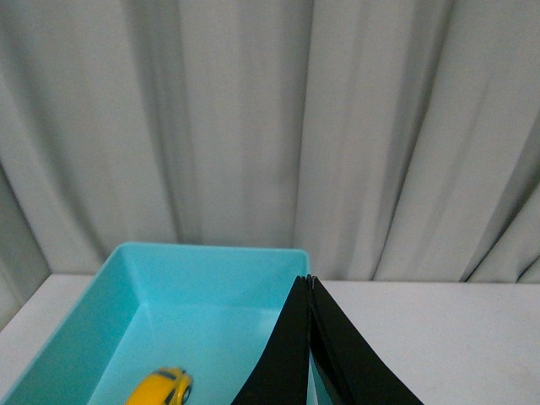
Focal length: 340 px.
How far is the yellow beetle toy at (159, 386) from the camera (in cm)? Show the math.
True span ≈ 5.6 cm
Opposite edges: (137, 386), (191, 386)
Apparent span = 191 − 137 = 54 px
Depth = focal length × true span ÷ apparent span = 340 × 5.6 ÷ 54 = 35.3 cm
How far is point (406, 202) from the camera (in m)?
0.415
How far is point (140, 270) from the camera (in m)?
0.439
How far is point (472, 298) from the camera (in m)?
0.491
